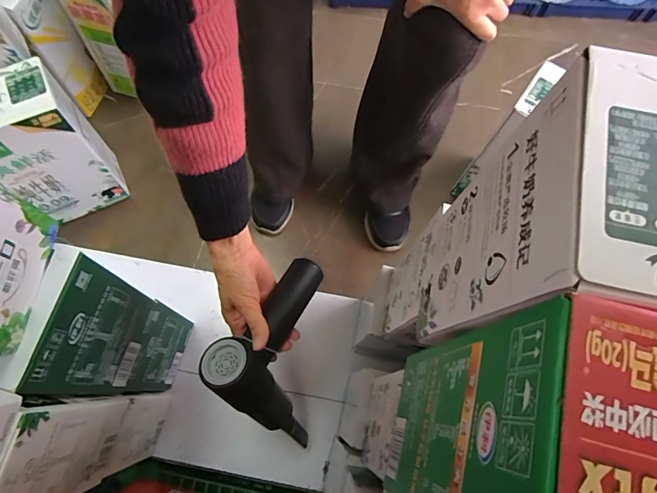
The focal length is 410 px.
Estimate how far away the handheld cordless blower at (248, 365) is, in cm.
51.0
